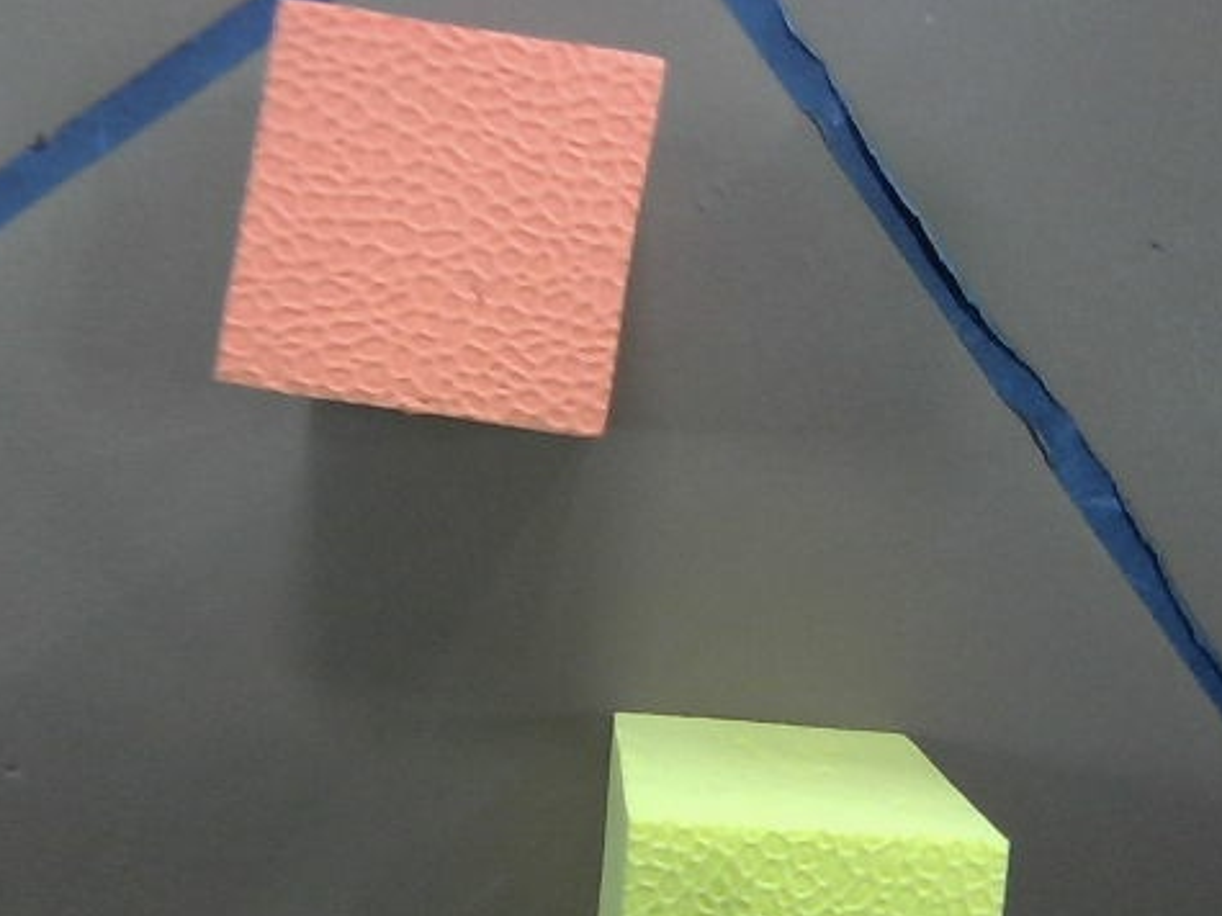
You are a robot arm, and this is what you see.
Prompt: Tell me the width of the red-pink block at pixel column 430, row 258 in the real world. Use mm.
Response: 58 mm

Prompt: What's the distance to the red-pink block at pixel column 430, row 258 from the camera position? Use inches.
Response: 7.1 in

